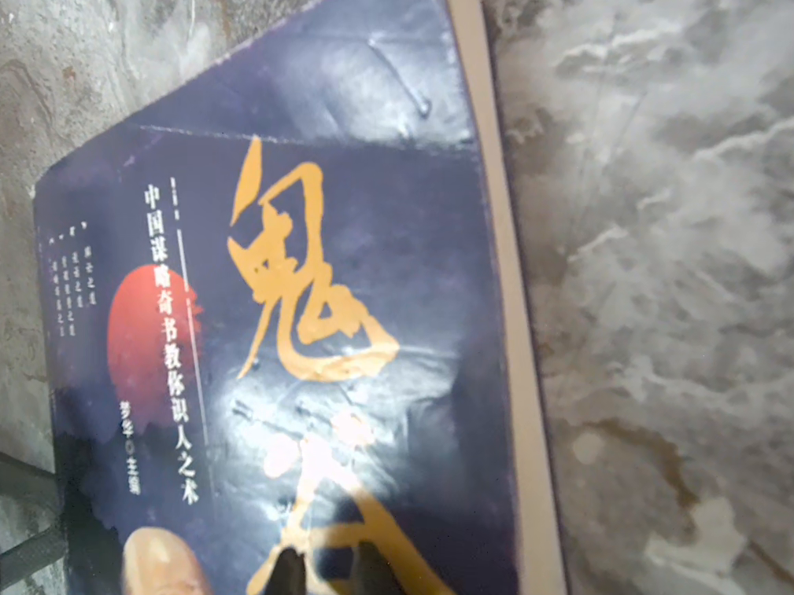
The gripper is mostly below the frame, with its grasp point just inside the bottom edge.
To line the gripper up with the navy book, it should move 1.0 cm to the left and 3.6 cm up.
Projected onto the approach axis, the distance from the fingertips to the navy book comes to 2.0 cm.
